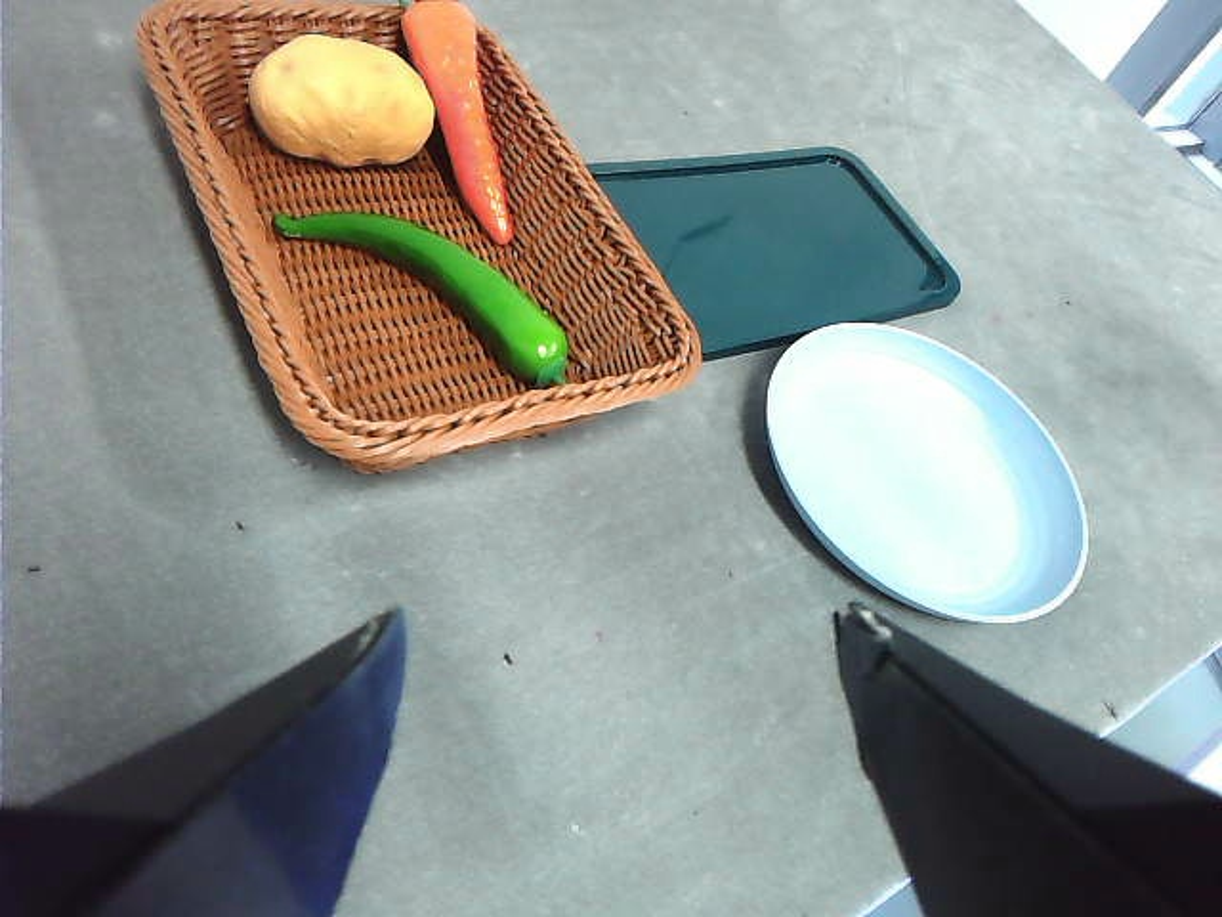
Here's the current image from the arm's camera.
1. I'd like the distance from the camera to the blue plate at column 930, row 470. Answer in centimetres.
51.6 centimetres
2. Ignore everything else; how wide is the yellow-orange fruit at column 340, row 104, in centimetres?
6.3 centimetres
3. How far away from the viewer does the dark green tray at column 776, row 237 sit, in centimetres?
59.6 centimetres
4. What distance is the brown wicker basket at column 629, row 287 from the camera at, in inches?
17.4 inches
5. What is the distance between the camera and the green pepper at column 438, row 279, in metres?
0.432 metres
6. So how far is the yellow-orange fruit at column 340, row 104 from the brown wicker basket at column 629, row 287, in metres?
0.171 metres
